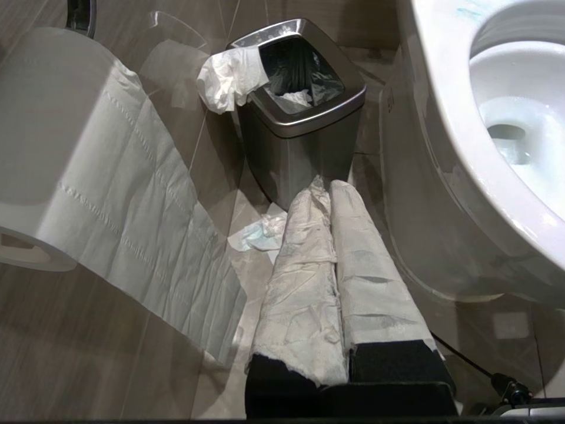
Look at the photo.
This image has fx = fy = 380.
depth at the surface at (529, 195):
14.4 in
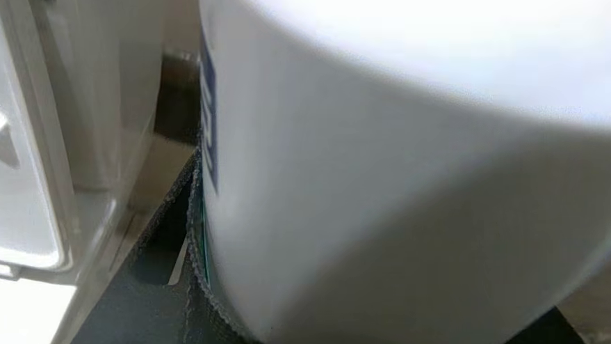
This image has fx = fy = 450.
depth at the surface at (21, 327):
13.5 in
